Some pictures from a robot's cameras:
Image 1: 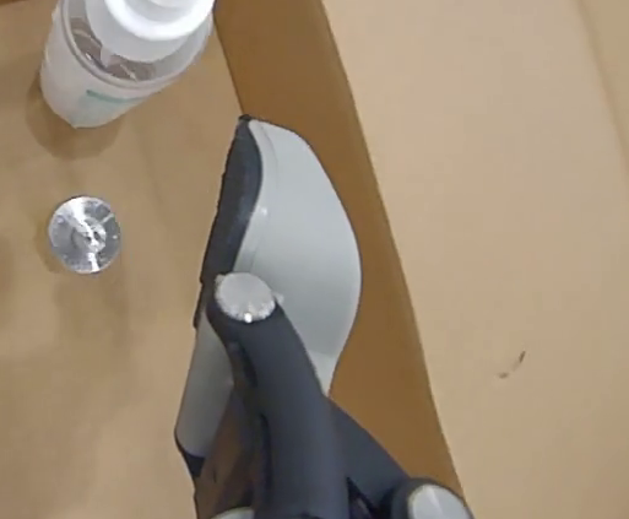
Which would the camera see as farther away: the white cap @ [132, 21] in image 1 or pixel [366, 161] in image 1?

Pixel [366, 161] in image 1.

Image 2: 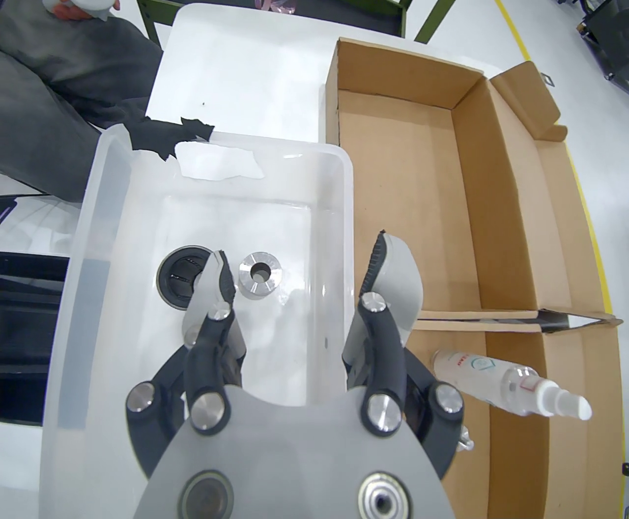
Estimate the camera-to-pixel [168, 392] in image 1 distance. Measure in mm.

244 mm.

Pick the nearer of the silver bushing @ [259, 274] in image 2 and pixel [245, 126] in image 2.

The silver bushing @ [259, 274] in image 2.

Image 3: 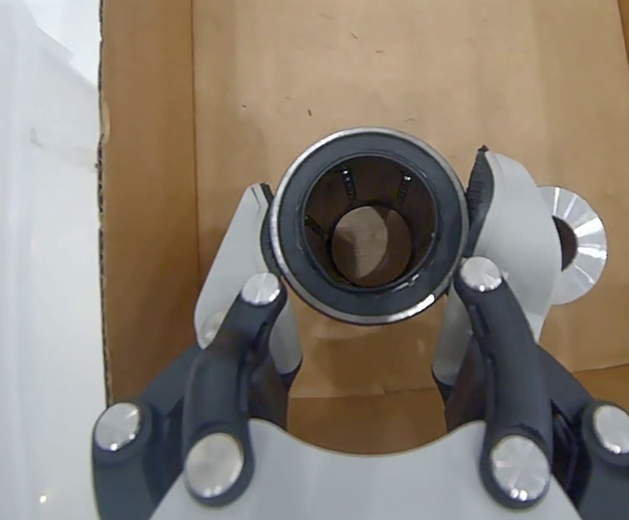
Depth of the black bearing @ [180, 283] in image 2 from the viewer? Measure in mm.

201 mm.

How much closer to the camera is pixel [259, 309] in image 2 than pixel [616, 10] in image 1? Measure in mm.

92 mm.

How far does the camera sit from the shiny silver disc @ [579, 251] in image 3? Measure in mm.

116 mm.

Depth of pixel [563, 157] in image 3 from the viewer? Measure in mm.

161 mm.

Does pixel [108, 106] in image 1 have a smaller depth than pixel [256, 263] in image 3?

No.

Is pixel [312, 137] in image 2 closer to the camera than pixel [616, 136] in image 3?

No.

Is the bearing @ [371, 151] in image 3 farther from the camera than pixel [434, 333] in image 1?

No.

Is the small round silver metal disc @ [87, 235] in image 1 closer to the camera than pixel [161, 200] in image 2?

Yes.

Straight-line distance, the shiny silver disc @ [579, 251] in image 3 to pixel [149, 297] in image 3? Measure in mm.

135 mm.

